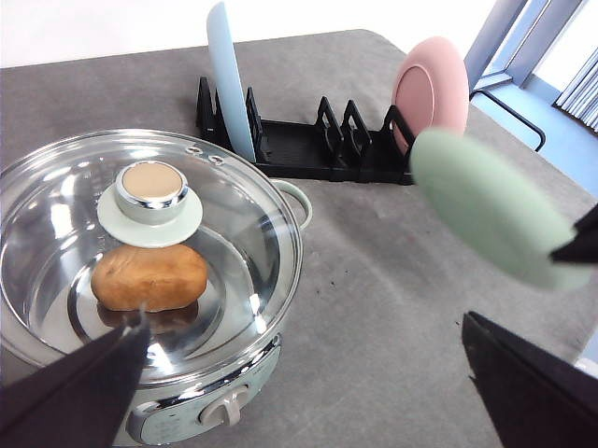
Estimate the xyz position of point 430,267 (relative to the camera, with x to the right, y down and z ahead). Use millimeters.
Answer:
(165, 61, 589)

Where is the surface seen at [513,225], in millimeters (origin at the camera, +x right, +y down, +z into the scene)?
(167, 2, 352)

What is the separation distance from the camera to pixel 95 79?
2.156 feet

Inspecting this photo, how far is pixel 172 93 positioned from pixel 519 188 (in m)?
0.546

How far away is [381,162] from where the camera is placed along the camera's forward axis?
0.700 metres

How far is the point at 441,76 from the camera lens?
566mm

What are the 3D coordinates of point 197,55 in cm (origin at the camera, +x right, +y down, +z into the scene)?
(-21.0, -31.1, 78.7)

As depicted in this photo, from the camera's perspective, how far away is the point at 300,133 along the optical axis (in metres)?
0.699

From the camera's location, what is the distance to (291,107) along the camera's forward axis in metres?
0.762

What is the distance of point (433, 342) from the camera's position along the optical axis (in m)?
0.504

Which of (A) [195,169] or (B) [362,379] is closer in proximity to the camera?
(A) [195,169]

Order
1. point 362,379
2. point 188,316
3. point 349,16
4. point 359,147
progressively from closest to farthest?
point 188,316 → point 362,379 → point 359,147 → point 349,16

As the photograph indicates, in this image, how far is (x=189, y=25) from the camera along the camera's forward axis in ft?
2.538

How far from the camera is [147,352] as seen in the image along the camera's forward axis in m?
0.100

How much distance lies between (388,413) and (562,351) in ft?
0.902

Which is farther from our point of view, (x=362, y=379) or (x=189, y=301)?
(x=362, y=379)

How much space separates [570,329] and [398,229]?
0.267 meters

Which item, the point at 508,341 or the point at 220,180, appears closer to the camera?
the point at 508,341

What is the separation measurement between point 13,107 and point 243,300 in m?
0.427

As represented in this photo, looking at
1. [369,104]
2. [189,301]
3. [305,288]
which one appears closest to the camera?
[189,301]

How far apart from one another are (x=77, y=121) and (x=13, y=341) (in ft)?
1.359

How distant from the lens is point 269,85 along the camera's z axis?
793 millimetres

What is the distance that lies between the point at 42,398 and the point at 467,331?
9.5 centimetres
